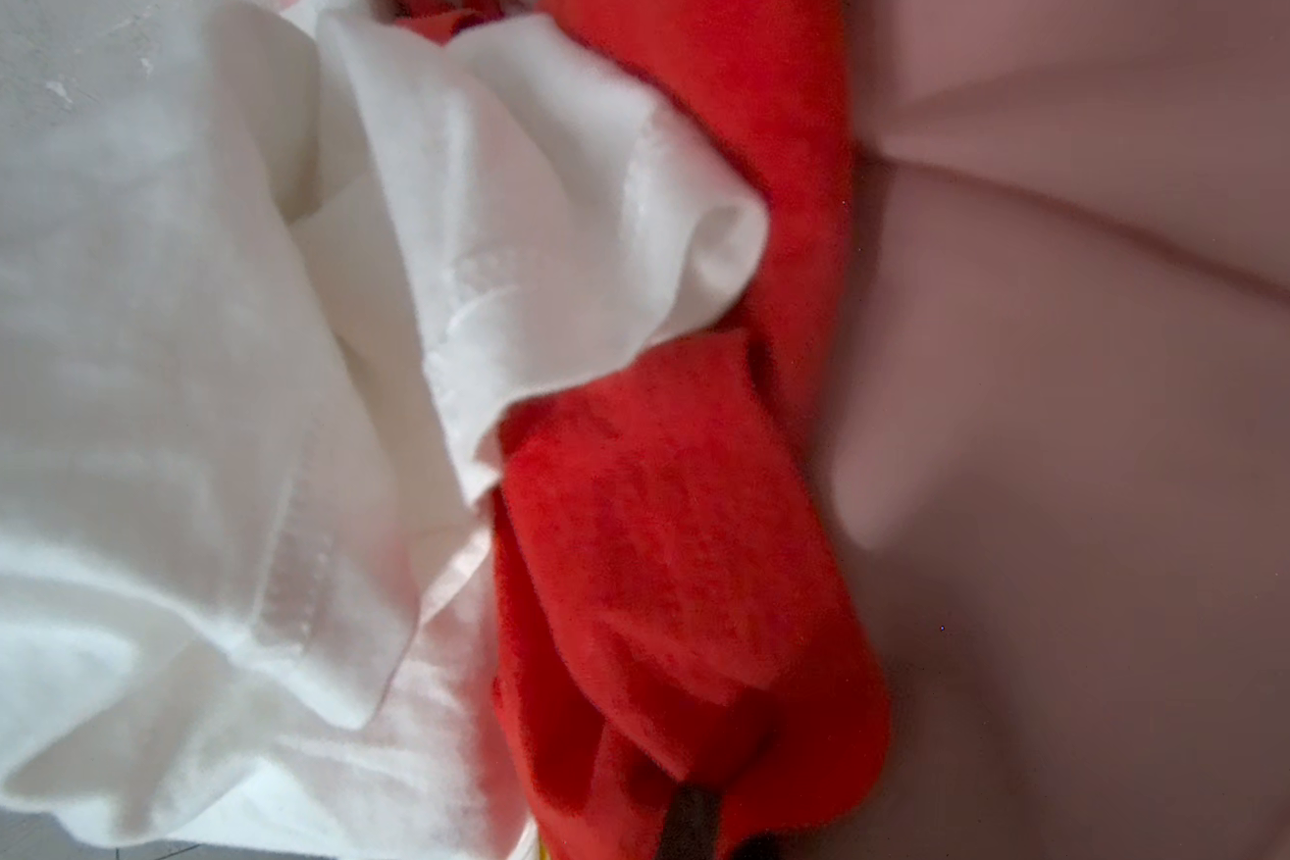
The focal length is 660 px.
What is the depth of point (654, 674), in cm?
7.9
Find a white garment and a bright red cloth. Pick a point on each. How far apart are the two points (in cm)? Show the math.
White garment: pixel (179, 362), depth ≈ 8.0 cm
Bright red cloth: pixel (689, 660), depth ≈ 7.7 cm
Offset in the image plane ≈ 7.0 cm
Depth offset = 8.0 - 7.7 = 0.3 cm
Total distance = √(offset in the image plane² + depth offset²) = √(7.0² + 0.3²) = 7.0 cm
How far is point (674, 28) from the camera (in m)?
0.069
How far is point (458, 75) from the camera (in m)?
0.091
